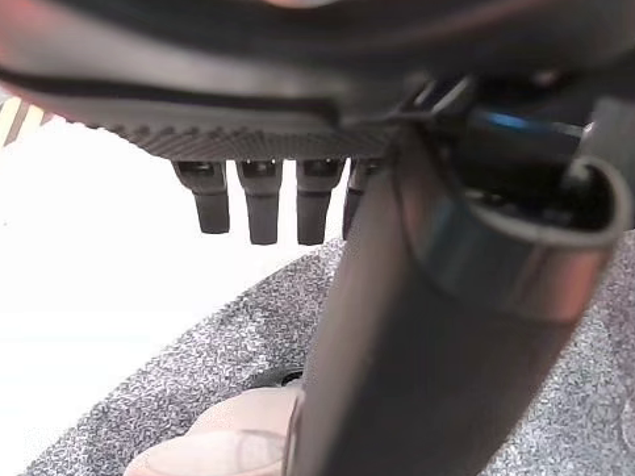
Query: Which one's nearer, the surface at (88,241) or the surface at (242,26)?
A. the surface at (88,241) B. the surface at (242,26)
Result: B.
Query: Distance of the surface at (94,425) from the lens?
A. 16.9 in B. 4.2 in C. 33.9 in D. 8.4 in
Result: A.
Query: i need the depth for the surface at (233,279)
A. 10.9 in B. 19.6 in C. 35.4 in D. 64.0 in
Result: B.
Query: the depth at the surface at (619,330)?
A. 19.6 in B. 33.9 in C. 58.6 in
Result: A.
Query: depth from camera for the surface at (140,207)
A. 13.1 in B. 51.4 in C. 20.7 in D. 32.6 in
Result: C.
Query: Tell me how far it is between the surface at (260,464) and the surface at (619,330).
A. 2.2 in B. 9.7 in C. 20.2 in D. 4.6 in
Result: C.
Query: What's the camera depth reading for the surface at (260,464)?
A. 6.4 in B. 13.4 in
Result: A.
